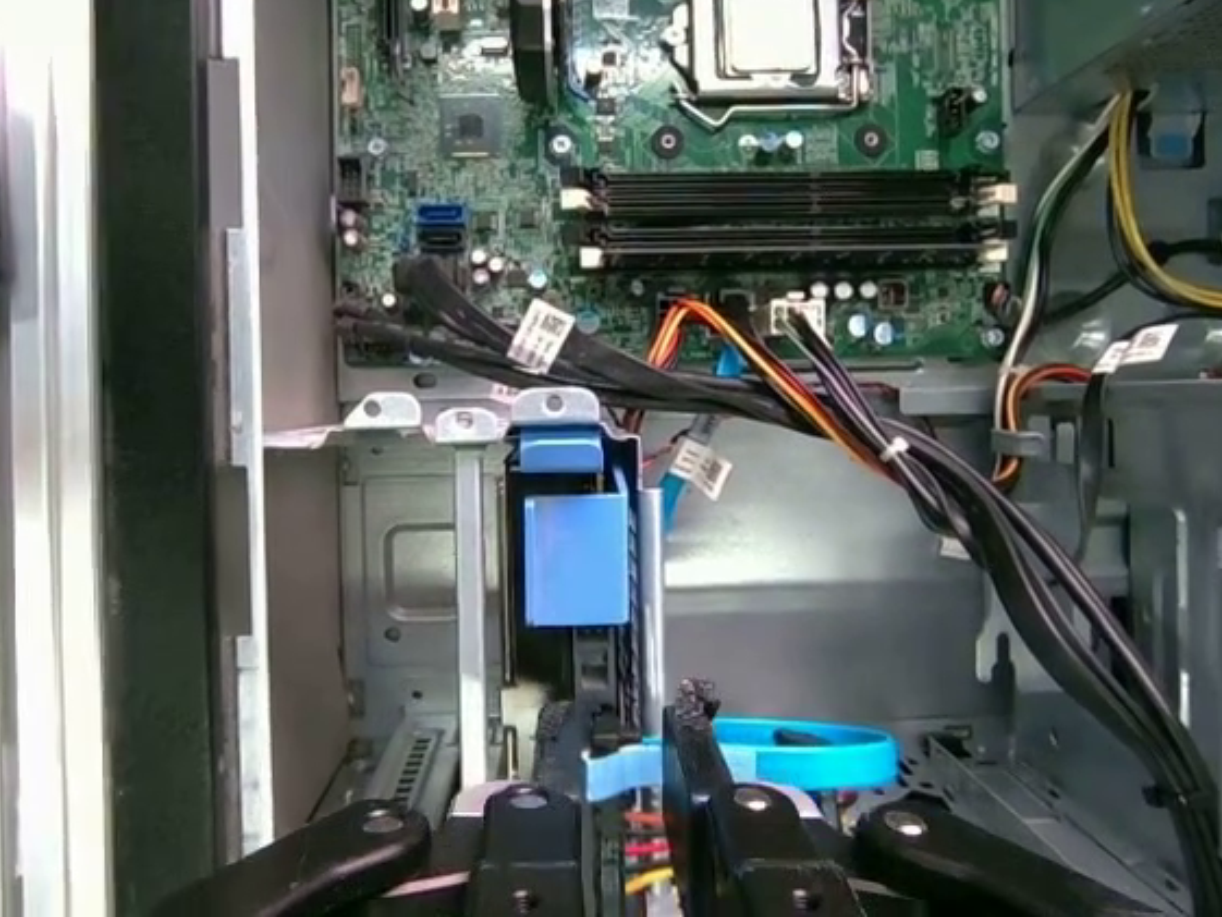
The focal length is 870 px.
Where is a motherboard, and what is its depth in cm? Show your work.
Pixel: (628, 90)
Endpoints: (336, 116), (1003, 116)
Apparent span = 1003 - 336 = 667 px
Physical span ≈ 24.4 cm
Depth = focal length · physical span / apparent span = 870 · 24.4 / 667 = 31.8 cm
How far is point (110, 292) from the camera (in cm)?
15.3
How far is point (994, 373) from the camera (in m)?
0.322
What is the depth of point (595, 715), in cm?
17.8
